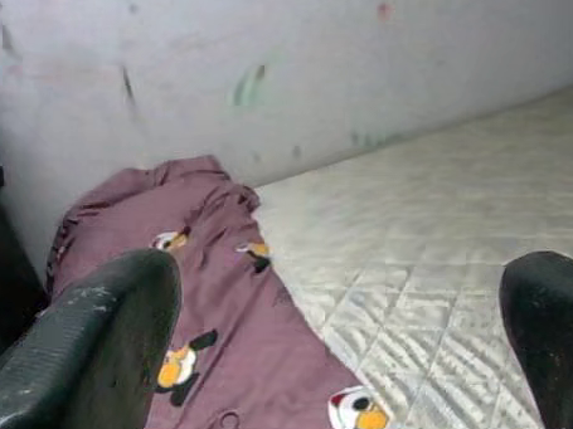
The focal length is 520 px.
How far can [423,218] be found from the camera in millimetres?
1062

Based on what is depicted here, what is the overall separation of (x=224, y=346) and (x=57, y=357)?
73.8 centimetres

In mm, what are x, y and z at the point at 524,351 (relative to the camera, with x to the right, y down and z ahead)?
(43, 25, 90)

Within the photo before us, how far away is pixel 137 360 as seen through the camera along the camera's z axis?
3.21 inches

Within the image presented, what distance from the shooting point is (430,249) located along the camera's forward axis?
941 millimetres

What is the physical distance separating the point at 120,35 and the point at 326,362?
3.228 ft

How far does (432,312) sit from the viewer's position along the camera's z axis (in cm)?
77.0

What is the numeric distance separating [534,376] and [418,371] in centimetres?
61.8

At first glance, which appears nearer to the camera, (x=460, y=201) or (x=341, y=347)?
(x=341, y=347)

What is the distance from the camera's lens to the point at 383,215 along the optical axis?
1120mm

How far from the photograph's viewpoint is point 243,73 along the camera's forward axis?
1400mm

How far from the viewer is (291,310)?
2.739 ft

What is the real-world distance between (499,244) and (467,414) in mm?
402

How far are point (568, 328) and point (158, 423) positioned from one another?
687 mm

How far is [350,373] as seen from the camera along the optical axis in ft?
2.218

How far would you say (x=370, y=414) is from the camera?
59.8 cm

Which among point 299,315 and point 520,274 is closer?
point 520,274

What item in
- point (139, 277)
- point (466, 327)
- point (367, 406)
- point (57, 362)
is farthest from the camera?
point (466, 327)

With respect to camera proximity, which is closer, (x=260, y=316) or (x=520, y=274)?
(x=520, y=274)

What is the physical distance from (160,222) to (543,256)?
1167 mm

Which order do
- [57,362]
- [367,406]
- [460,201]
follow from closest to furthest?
1. [57,362]
2. [367,406]
3. [460,201]

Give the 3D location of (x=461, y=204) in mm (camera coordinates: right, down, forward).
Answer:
(373, -21, 1085)

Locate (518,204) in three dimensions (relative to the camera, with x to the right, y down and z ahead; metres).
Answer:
(0.470, -0.020, 1.025)
